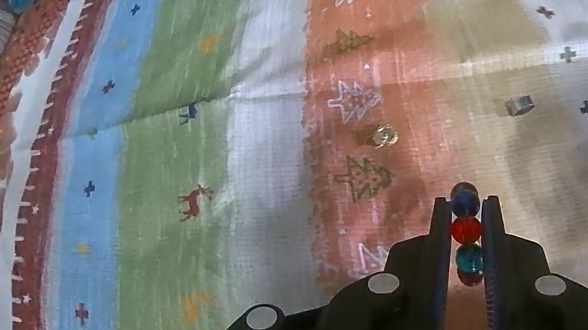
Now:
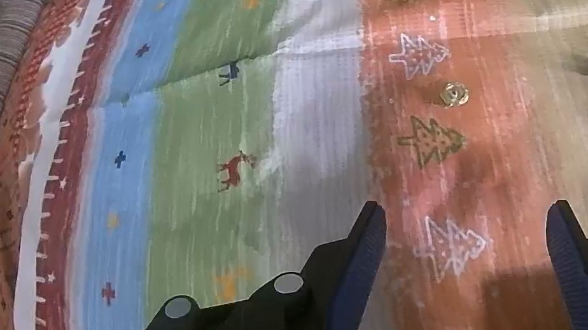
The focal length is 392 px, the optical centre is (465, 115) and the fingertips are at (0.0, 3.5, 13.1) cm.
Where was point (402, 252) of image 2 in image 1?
[339, 274]
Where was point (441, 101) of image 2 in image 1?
[373, 142]
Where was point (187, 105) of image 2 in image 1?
[150, 142]
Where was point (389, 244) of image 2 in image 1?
[327, 267]
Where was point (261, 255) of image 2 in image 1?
[220, 280]
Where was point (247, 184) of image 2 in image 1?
[205, 215]
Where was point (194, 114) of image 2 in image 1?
[156, 150]
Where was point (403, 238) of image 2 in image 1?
[339, 262]
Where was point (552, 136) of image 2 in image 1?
[472, 173]
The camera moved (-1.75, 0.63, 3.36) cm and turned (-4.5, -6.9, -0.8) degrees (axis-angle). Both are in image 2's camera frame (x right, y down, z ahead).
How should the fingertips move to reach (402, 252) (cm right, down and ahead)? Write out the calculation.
In image 1: (339, 274)
Lens distortion: too large to triangulate
Depth by eye ~ 20.8 cm
Right of the camera ~ -3.5 cm
Down from the camera ~ 7.7 cm
Offset = (right, down, depth) - fingertips = (-3.5, 7.7, 20.8) - (0.0, 3.5, 13.1) = (-3.5, 4.2, 7.7) cm
Between the fingers? no
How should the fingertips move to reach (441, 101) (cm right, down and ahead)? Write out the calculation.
In image 1: (373, 142)
Lens distortion: too large to triangulate
Depth by eye ~ 26.0 cm
Right of the camera = (x - centre x) * depth / focal length = (441 - 465) * 26.0 / 392 = -1.6 cm
Down from the camera = (y - centre y) * depth / focal length = (101 - 115) * 26.0 / 392 = -0.9 cm
Offset = (right, down, depth) - fingertips = (-1.6, -0.9, 26.0) - (0.0, 3.5, 13.1) = (-1.6, -4.4, 12.9) cm
Between the fingers? no
